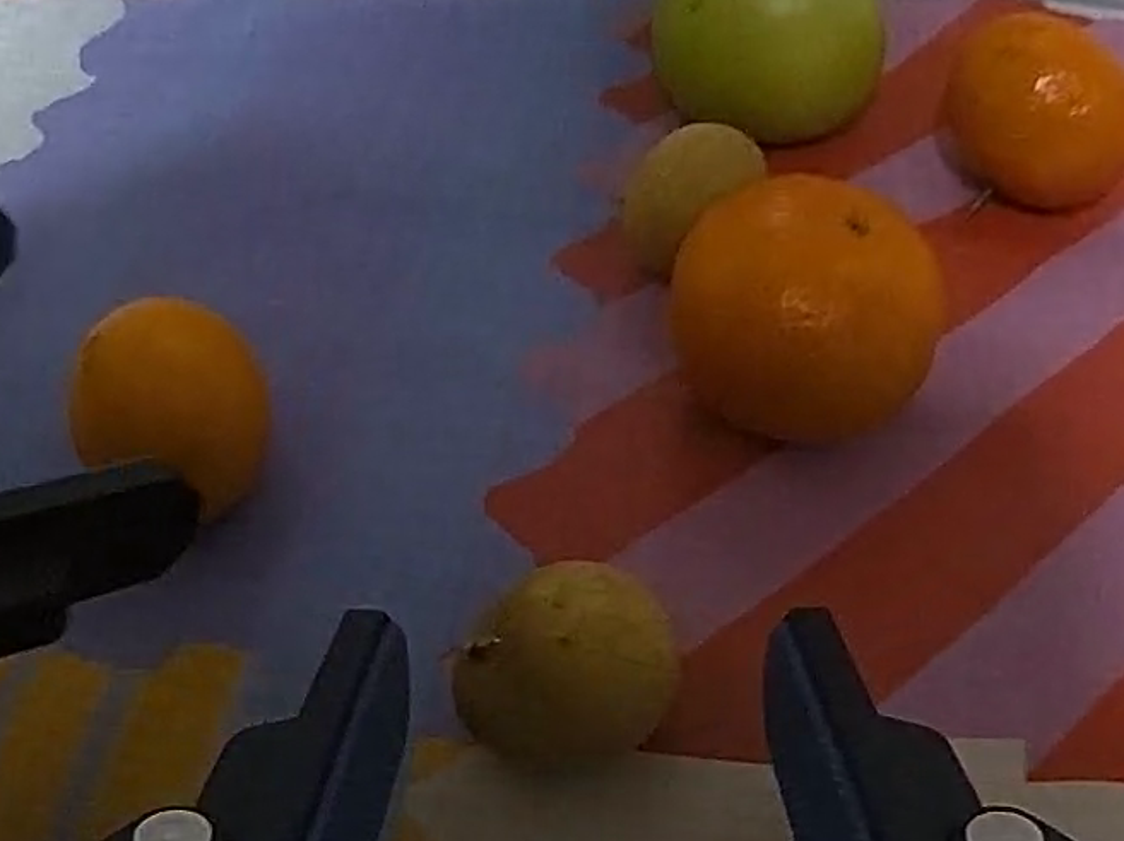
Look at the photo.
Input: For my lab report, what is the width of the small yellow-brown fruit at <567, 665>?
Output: 2.4 cm
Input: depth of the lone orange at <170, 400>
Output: 14.3 cm
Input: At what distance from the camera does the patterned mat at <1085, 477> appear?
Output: 15.4 cm
